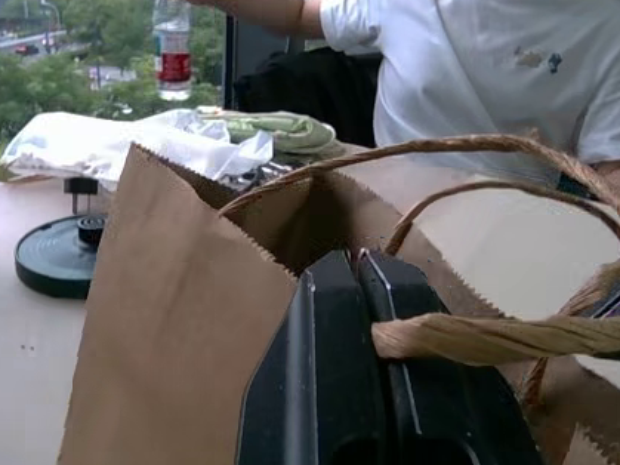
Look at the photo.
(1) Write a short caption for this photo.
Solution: Gripper grasping a paper bag's handle
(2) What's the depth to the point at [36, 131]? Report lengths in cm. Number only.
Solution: 59.5
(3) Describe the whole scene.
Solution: A black gripper holds a twisted handle of an open brown paper bag on a pale table. Behind it are a white plastic bag, a folded green item and a round dark base, while a person in a white shirt holds up a clear bottle with a red label. Trees and a road are visible through a window at the upper left.
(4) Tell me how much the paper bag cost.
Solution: I can't tell from the photo how much the paper bag cost.
